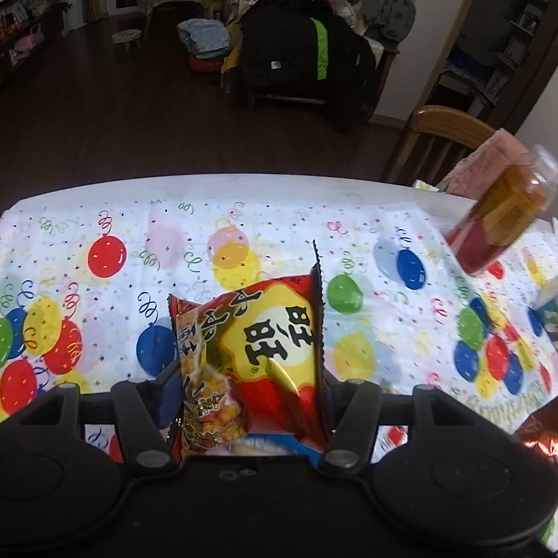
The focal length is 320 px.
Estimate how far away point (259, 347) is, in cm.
12.6
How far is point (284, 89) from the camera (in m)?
1.45
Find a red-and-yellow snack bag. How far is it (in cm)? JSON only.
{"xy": [247, 345], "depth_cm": 12.7}
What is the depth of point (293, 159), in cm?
144.8
